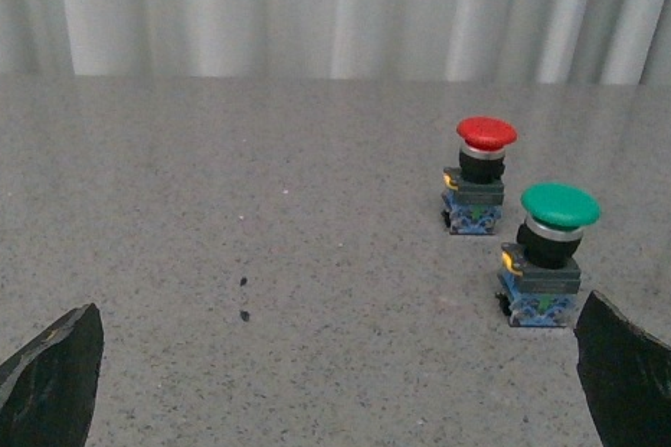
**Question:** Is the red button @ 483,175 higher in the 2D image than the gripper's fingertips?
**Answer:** yes

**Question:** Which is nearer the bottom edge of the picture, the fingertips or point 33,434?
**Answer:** point 33,434

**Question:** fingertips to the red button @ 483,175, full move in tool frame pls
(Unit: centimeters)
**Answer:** 12.7 to the right / 10.7 down / 25.6 forward

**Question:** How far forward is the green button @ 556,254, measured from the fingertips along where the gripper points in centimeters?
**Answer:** 16.3

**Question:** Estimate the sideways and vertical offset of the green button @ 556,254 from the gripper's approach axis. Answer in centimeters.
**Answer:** 13.5 to the right / 10.3 down

